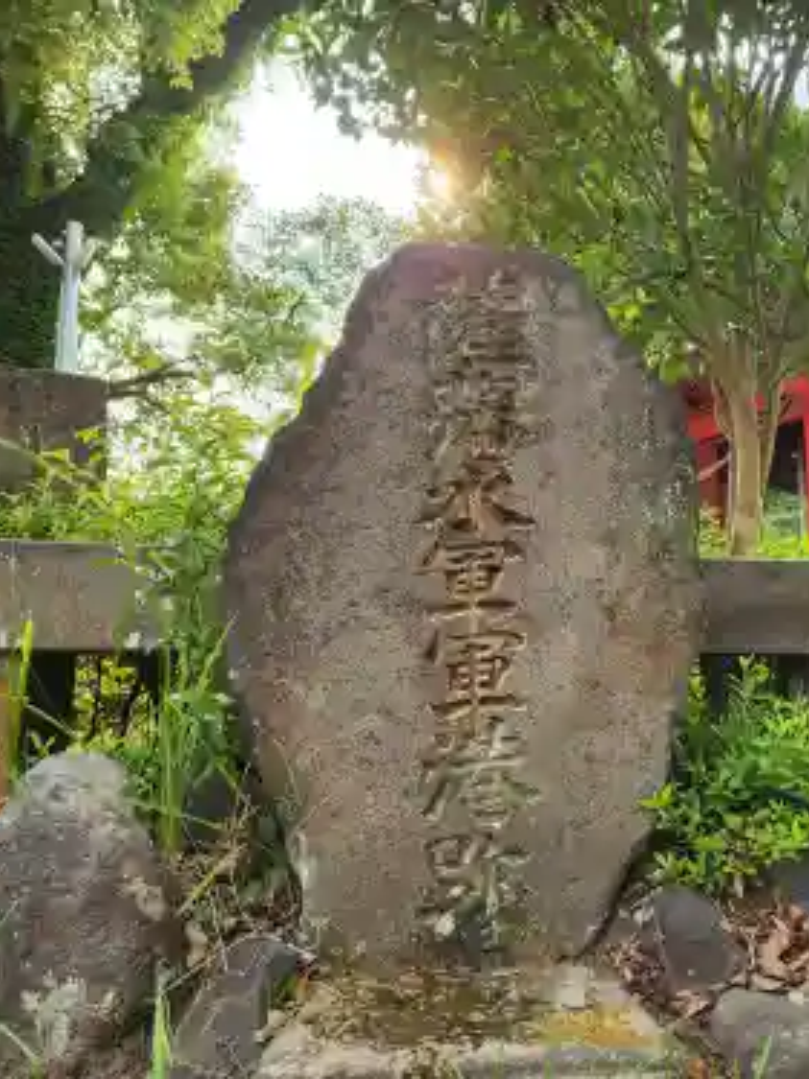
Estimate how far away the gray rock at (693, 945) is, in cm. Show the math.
Edge pixels: (680, 886), (680, 992)
True span ≈ 24.3 cm
Apparent span = 992 - 886 = 106 px
Focal length ≈ 1030 px
Distance = focal length · true span / apparent span = 1030 · 24.3 / 106 = 236.1 cm
